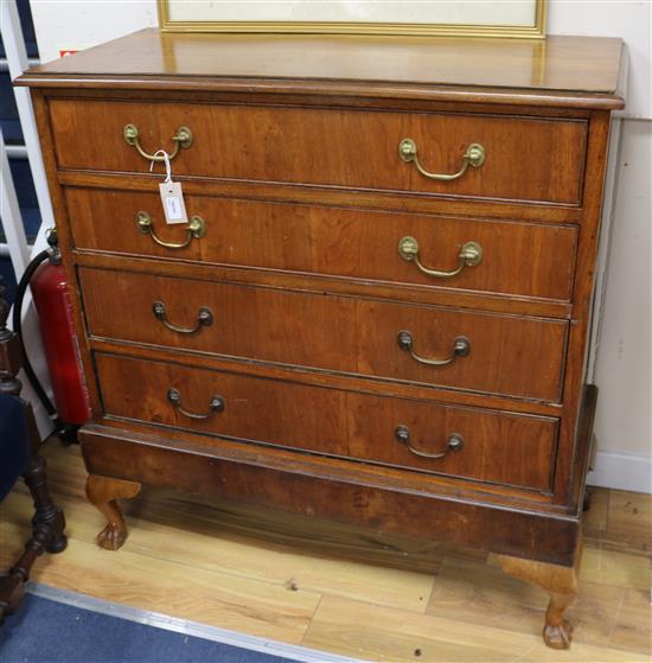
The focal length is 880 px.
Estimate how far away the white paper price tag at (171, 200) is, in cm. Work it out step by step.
Edge pixels: (168, 181), (177, 224)
True size ≈ 8.0 cm
Size in the image = sqrt((177 - 168)^2 + (224 - 181)^2) = 44 px
Distance from the camera = focal length * true size / size in the image = 880 * 8.0 / 44 = 160.0 cm
